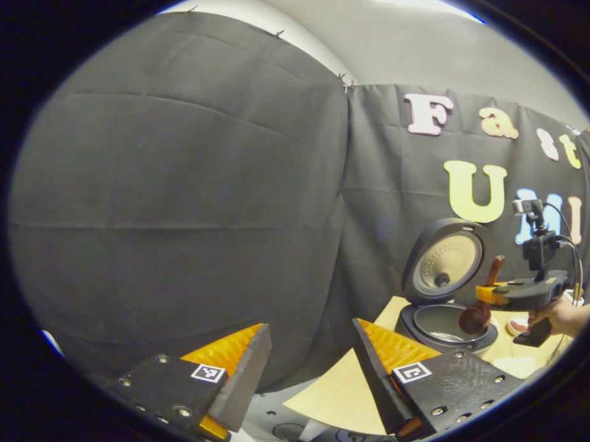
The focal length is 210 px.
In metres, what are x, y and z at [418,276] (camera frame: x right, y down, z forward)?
(0.330, 0.174, 0.461)

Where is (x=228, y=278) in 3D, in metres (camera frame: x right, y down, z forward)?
(-0.210, 0.202, 0.594)

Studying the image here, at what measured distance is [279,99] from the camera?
27.74 inches

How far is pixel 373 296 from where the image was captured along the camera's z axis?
99.3cm

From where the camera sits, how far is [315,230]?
2.988 feet

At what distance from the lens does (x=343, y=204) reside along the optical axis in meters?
1.081

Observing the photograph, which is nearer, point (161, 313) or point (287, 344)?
point (161, 313)

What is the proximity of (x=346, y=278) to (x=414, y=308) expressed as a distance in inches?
24.29

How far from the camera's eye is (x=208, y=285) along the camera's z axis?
54.1 cm

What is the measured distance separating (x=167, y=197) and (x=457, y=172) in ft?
3.976

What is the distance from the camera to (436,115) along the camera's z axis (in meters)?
0.835

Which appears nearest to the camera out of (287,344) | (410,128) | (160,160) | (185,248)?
(160,160)

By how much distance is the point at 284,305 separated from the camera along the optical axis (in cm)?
77.6

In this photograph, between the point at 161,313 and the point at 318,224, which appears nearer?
the point at 161,313

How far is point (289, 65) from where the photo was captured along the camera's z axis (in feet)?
2.386

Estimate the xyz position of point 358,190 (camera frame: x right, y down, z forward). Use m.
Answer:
(0.338, -0.186, 1.048)

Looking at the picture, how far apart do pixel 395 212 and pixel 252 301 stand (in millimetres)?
811

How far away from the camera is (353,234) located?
1045mm

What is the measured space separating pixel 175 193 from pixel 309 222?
569mm

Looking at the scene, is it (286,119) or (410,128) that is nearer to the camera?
(286,119)

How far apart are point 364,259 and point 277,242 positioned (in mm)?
523

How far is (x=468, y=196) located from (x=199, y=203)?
3.721ft

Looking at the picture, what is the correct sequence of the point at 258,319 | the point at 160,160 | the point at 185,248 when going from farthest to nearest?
the point at 258,319, the point at 185,248, the point at 160,160
